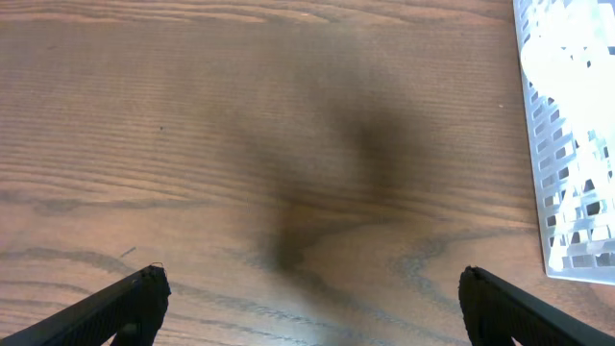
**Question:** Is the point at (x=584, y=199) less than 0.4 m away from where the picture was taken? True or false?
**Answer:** true

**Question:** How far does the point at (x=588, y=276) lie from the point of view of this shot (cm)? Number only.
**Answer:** 17.2

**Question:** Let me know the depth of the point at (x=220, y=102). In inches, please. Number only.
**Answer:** 10.9

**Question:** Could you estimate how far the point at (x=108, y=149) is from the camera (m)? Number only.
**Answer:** 0.275

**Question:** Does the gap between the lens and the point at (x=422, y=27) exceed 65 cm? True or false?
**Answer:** false

